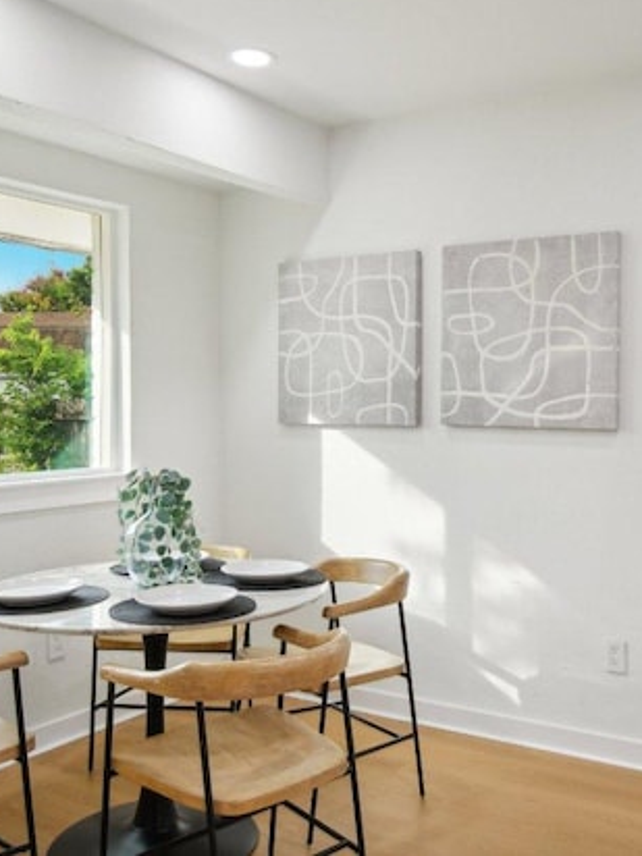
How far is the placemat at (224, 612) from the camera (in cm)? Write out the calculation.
Endpoints: (109, 613), (255, 609)
Real size: about 37.5 cm
Size in the image = sqrt((255 - 109)^2 + (613 - 609)^2) = 146 px
Focal length: about 940 px
Distance = focal length * real size / size in the image = 940 * 37.5 / 146 = 241.4 cm
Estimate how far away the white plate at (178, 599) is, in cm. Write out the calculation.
Endpoints: (134, 600), (238, 594)
Real size: about 27.9 cm
Size in the image = sqrt((238 - 134)^2 + (600 - 594)^2) = 104 px
Distance = focal length * real size / size in the image = 940 * 27.9 / 104 = 252.2 cm
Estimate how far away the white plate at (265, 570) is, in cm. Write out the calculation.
Endpoints: (220, 569), (311, 569)
Real size: about 28.3 cm
Size in the image = 311 - 220 = 91 px
Distance = focal length * real size / size in the image = 940 * 28.3 / 91 = 292.3 cm
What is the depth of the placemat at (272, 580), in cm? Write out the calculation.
Endpoints: (202, 576), (324, 576)
Real size: about 36.9 cm
Size in the image = 324 - 202 = 122 px
Distance = focal length * real size / size in the image = 940 * 36.9 / 122 = 284.3 cm
